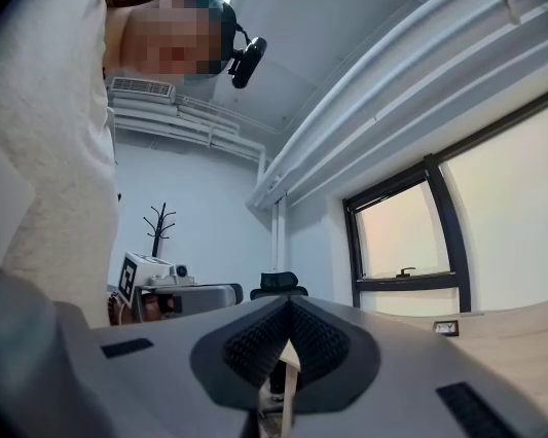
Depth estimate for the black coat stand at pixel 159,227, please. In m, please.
About 1.51m.

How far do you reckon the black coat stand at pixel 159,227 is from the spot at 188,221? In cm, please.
My estimate is 36cm.

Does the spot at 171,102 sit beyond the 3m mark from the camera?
no

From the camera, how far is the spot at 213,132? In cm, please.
Roughly 177cm from the viewpoint.

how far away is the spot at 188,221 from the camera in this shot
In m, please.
Approximately 1.81m.

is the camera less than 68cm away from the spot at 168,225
no

